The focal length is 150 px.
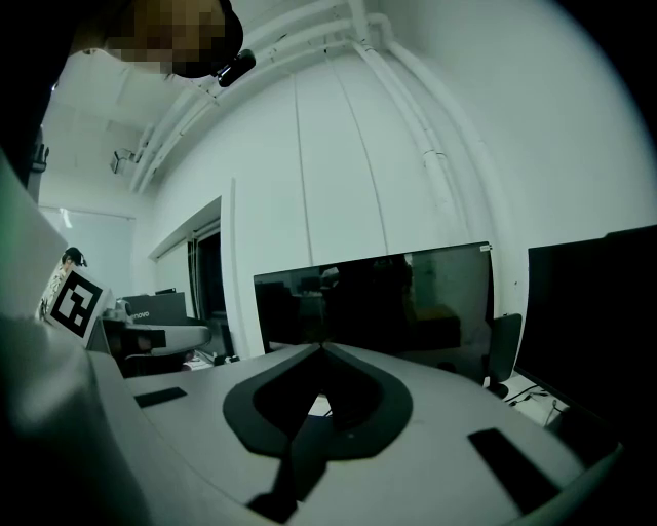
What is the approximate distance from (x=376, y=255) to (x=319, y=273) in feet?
0.88

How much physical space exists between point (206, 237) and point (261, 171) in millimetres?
897

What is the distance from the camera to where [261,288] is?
1.470 ft

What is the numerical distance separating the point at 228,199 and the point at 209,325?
0.76 metres

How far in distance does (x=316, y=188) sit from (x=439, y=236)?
52.9 cm

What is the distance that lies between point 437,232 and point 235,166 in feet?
3.88

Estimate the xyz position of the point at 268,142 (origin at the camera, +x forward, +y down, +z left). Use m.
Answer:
(0.745, -0.738, 0.347)

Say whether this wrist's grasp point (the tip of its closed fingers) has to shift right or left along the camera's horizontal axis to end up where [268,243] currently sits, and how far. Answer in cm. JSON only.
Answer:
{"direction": "left", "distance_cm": 27.5}

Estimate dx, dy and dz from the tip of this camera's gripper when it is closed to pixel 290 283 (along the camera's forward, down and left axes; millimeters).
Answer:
(302, -8, 92)

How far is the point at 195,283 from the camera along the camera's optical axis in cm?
128.6

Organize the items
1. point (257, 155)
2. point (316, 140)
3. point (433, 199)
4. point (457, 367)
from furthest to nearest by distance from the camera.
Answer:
point (257, 155), point (316, 140), point (433, 199), point (457, 367)

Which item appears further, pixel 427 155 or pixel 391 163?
pixel 391 163

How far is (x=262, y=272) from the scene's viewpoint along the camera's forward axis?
72.8 centimetres

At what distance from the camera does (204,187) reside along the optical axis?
0.95 metres

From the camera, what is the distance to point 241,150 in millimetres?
822

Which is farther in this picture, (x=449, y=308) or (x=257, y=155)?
(x=257, y=155)

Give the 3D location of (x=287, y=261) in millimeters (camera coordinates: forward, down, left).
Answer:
(679, -22, 174)

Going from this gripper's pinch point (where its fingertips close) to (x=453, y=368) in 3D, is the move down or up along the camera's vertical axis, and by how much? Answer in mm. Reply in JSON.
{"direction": "down", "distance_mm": 179}

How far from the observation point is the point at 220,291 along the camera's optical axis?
1225 millimetres

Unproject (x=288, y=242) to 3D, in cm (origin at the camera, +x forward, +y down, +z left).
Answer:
(67.7, -10.5, 17.0)

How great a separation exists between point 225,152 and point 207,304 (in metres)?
1.37

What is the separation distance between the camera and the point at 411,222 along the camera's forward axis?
0.51 meters

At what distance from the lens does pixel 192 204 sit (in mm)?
1014

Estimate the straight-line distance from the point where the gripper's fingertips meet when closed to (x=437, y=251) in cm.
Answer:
30.7

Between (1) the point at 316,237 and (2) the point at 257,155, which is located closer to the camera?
(1) the point at 316,237

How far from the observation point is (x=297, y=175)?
67.1 cm

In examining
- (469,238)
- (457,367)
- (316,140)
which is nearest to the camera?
(457,367)
